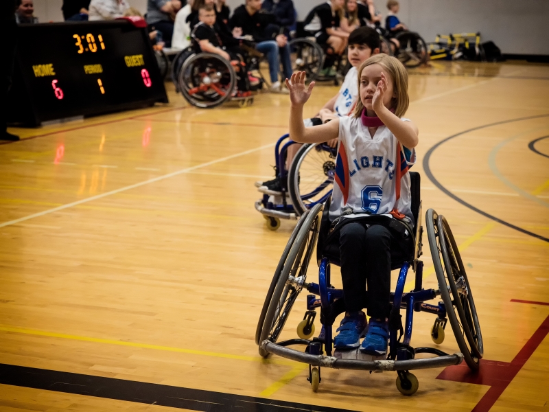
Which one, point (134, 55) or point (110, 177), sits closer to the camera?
point (110, 177)

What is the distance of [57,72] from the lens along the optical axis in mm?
8523

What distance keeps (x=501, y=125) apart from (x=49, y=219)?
217 inches

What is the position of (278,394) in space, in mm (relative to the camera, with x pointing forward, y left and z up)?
(2615, -12, -591)

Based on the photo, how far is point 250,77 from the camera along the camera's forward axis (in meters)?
11.1

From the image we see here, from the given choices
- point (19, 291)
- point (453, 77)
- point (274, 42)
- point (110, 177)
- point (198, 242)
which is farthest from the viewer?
point (453, 77)

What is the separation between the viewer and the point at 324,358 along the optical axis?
2537 millimetres

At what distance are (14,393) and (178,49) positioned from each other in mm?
9524

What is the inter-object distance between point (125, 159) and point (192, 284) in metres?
3.23

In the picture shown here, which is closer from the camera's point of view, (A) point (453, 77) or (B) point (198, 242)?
(B) point (198, 242)

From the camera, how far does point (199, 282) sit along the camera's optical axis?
3.80m

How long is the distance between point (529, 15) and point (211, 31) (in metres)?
9.92

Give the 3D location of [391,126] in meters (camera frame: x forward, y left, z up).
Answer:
(2.67, -0.38, 0.25)

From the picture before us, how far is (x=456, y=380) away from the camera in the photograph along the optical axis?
273cm

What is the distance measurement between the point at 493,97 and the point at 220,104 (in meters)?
3.84

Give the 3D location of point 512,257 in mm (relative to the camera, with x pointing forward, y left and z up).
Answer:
(4211, -1201, -258)

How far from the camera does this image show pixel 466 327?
2621 mm

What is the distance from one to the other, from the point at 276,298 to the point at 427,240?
80.2 inches

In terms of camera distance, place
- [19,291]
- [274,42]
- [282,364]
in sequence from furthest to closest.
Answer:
[274,42], [19,291], [282,364]

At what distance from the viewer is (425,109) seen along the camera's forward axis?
33.1ft

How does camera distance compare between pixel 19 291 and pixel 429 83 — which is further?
pixel 429 83

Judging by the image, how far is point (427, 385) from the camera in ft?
8.86

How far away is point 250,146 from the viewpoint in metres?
7.46
